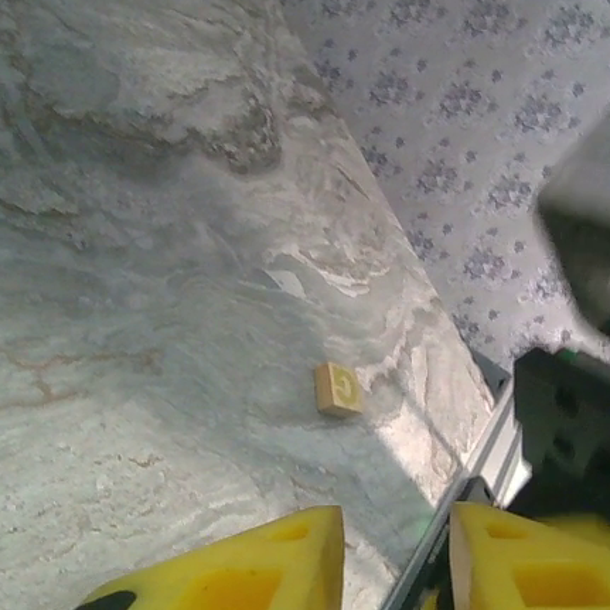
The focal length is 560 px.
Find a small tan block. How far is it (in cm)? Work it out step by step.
Location: (340, 388)
Edges: (338, 364), (338, 415)
Apparent size = 415 - 364 = 51 px
Real size ≈ 3.3 cm
Distance from the camera = focal length · real size / apparent size = 560 · 3.3 / 51 = 36.2 cm
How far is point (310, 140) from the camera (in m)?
0.496
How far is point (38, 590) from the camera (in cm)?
19.6
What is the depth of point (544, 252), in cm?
59.8
